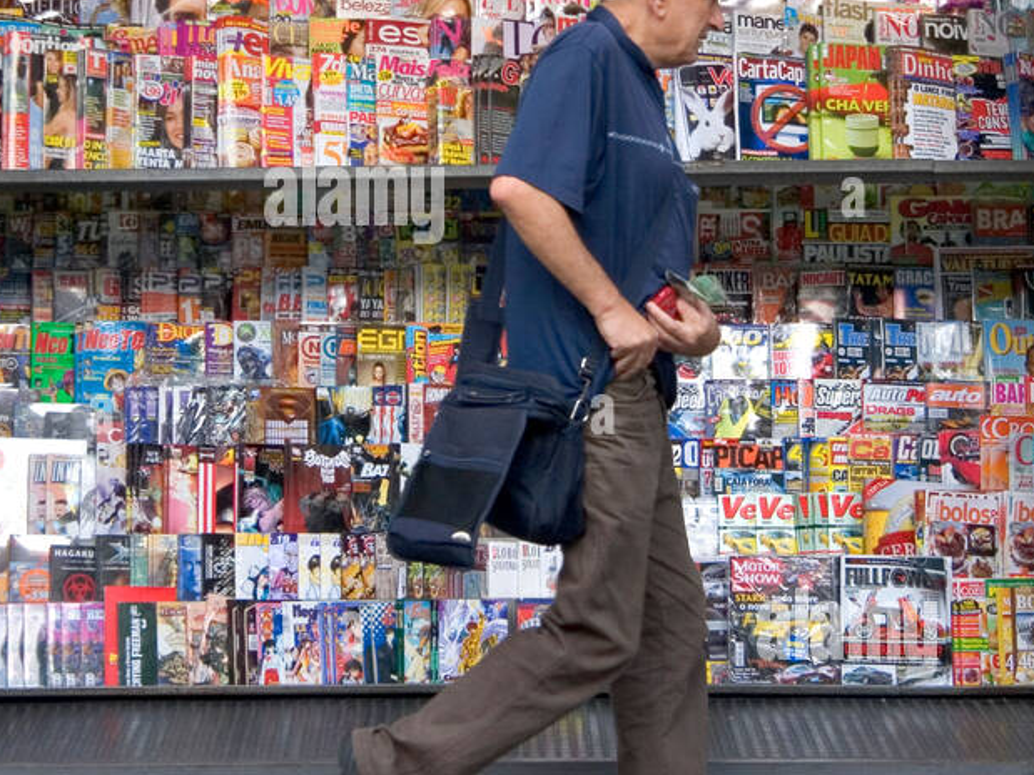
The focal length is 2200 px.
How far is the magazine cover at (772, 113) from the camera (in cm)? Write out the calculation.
Opposite edges: (772, 56), (772, 158)
Physical span ≈ 24.8 cm
Span in the image = 158 - 56 = 102 px
Distance from the camera = focal length * physical span / span in the image = 2200 * 24.8 / 102 = 534.9 cm
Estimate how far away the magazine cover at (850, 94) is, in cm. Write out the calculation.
Opposite edges: (848, 43), (848, 159)
Physical span ≈ 28.3 cm
Span in the image = 159 - 43 = 116 px
Distance from the camera = focal length * physical span / span in the image = 2200 * 28.3 / 116 = 536.7 cm
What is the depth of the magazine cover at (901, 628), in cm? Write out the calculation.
Opposite edges: (895, 556), (895, 686)
Physical span ≈ 31.9 cm
Span in the image = 686 - 556 = 130 px
Distance from the camera = focal length * physical span / span in the image = 2200 * 31.9 / 130 = 539.8 cm
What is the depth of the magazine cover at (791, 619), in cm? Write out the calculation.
Opposite edges: (786, 556), (786, 684)
Physical span ≈ 31.7 cm
Span in the image = 684 - 556 = 128 px
Distance from the camera = focal length * physical span / span in the image = 2200 * 31.7 / 128 = 544.8 cm
